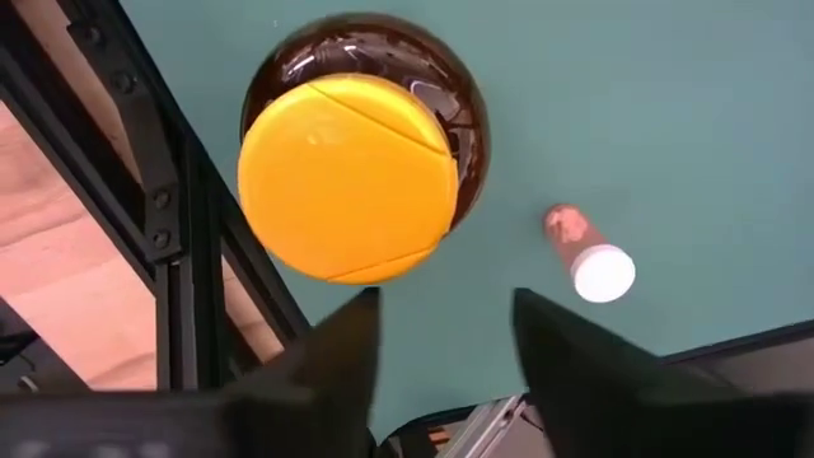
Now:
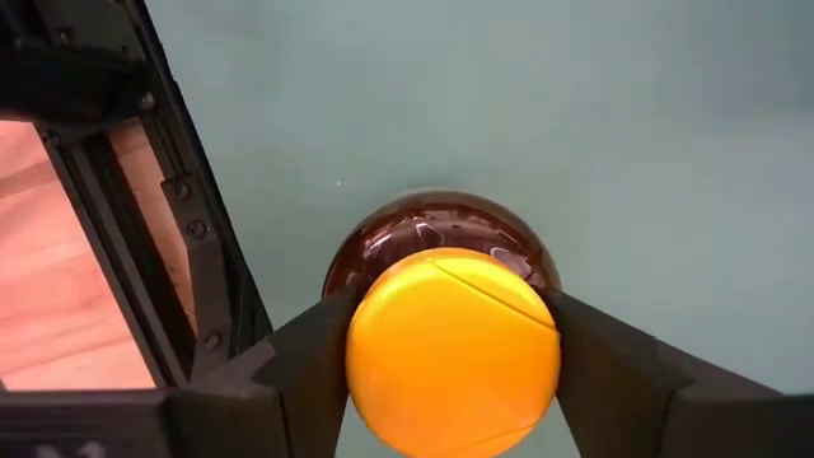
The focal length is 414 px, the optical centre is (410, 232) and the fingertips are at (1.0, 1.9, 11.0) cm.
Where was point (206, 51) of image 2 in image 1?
out of view
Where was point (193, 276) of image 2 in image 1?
[131, 138]
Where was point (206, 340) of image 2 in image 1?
[155, 197]
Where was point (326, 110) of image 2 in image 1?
out of view
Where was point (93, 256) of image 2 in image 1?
[20, 127]
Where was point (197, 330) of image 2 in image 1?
[145, 190]
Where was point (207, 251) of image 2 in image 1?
[140, 107]
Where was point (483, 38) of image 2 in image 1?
out of view
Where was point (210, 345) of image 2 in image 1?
[159, 202]
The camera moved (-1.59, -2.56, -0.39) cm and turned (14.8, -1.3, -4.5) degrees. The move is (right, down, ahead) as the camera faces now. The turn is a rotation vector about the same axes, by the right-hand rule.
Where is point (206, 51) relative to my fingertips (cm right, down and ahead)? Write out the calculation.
Match in image 1: out of view, so can't triangulate
Depth ≈ 19.4 cm
Right of the camera ≈ -9.7 cm
Down from the camera ≈ -8.6 cm
Offset = (right, down, depth) - fingertips = (-9.7, -8.6, 19.4) - (1.0, 1.9, 11.0) = (-10.7, -10.5, 8.4) cm
Between the fingers? no
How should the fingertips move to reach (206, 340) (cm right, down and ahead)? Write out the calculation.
Match in image 1: (155, 197)
Lens distortion: small
Corrected for the turn = (155, 197) rotated by (-14.8, 1.3, 4.5) degrees = (166, 285)
Parallax in y = 285 - 340 = -55 px
Pixels from centre = 285 - 232 = 53 px
Depth = (focal length * move down - pixels from centre * move ahead) / parallax = (414 * (-2.56) - 53 * (-0.39)) / (-55) = (-1059.84 - (-20.67)) / (-55) = -1039.17 / (-55) = 18.9 cm
Right of the camera = (x - centre x) * depth / focal length = (206 - 410) * 18.9 / 414 = -9.3 cm
Down from the camera = (y - centre y) * depth / focal length = (340 - 232) * 18.9 / 414 = 4.9 cm
Offset = (right, down, depth) - fingertips = (-9.3, 4.9, 18.9) - (1.0, 1.9, 11.0) = (-10.3, 3.0, 7.9) cm
Between the fingers? no
